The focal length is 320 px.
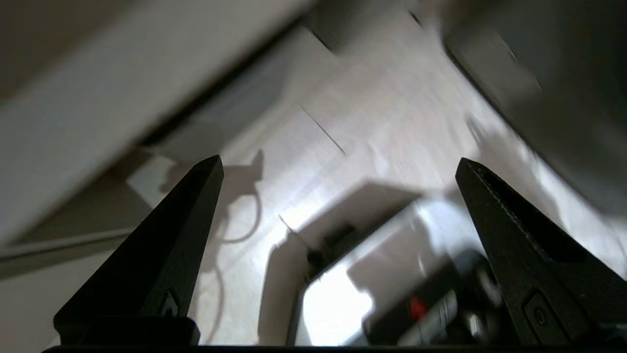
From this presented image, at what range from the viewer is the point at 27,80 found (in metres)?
0.229

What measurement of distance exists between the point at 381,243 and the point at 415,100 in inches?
18.04

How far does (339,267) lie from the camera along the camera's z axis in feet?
1.429

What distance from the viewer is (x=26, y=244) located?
25.4cm

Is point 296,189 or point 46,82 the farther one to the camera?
point 296,189

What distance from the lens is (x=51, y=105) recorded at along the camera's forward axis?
0.231 m

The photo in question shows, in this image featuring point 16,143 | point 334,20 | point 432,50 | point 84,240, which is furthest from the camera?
point 432,50

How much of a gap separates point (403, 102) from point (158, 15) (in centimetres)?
62.4

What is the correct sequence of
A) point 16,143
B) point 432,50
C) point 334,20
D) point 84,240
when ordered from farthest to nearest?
point 432,50, point 334,20, point 84,240, point 16,143

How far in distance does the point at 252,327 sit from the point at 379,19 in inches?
29.71

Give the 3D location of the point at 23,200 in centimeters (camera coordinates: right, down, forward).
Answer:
(-20.4, 1.5, 22.4)

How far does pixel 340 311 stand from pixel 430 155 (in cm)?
48.4

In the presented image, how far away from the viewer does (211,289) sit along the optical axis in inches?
25.91

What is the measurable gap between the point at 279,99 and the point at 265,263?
1.159ft

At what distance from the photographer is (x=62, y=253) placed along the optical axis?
0.300 meters

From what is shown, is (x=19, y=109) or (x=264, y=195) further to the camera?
(x=264, y=195)

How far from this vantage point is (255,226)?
0.685 metres

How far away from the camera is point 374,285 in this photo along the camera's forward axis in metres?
0.442

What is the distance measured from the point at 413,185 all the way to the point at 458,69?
32.6cm

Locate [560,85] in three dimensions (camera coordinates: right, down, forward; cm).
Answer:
(49.5, -18.7, 61.3)

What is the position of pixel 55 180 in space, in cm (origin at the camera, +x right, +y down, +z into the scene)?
(-18.5, 0.0, 22.9)

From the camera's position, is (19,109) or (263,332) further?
(263,332)

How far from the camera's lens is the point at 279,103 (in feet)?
2.248
